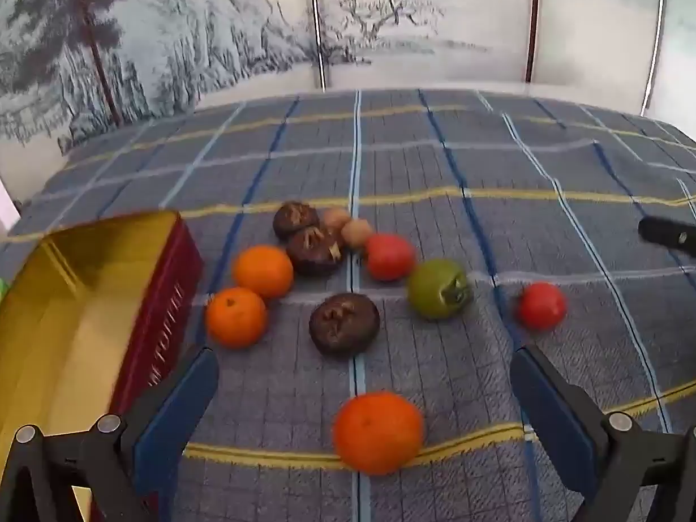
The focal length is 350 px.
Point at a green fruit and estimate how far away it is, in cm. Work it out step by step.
Pixel: (440, 290)
Opposite edges: (410, 302), (466, 274)
Apparent span = sqrt((466 - 410)**2 + (302 - 274)**2) = 63 px
Real span ~ 4.0 cm
Distance from the camera = focal length * real span / apparent span = 350 * 4.0 / 63 = 22.2 cm
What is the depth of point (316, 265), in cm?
24.8
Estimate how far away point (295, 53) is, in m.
0.63
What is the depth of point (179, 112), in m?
0.65
